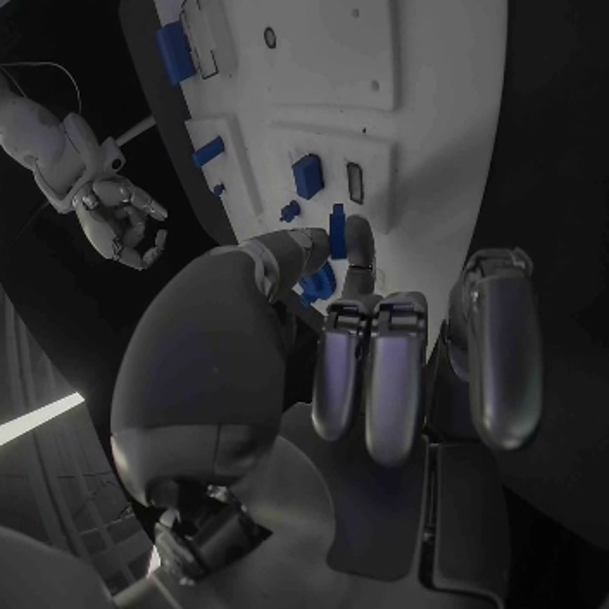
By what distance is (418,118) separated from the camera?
0.087 metres

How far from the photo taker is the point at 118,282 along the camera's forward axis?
1.038m

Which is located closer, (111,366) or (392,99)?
(392,99)

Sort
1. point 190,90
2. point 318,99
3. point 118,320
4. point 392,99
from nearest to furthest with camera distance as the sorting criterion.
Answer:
point 392,99, point 318,99, point 190,90, point 118,320

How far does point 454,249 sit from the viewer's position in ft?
0.365

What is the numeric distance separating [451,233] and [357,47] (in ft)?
0.295

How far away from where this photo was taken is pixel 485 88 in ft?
0.191

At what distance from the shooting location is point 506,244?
90mm

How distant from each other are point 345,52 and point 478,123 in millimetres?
67

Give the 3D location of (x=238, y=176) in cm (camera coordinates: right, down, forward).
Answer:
(-7.2, -11.0, 23.0)

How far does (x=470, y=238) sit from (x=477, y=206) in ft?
0.056

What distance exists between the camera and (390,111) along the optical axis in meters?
0.093

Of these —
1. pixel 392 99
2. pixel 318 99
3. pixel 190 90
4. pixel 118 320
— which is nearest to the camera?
pixel 392 99

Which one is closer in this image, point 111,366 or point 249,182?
point 249,182

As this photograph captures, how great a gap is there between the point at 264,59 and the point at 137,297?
138.3cm

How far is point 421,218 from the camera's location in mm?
118

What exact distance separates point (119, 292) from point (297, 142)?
4.522ft

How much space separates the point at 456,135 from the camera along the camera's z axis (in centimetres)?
7.9

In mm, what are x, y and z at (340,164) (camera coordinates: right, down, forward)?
(22, -68, 130)

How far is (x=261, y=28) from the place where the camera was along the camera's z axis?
0.340 ft

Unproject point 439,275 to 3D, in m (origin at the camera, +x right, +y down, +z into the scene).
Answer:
(0.083, -0.013, 0.129)

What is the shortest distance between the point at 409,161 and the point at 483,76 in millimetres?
52

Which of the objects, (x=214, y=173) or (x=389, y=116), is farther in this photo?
(x=214, y=173)
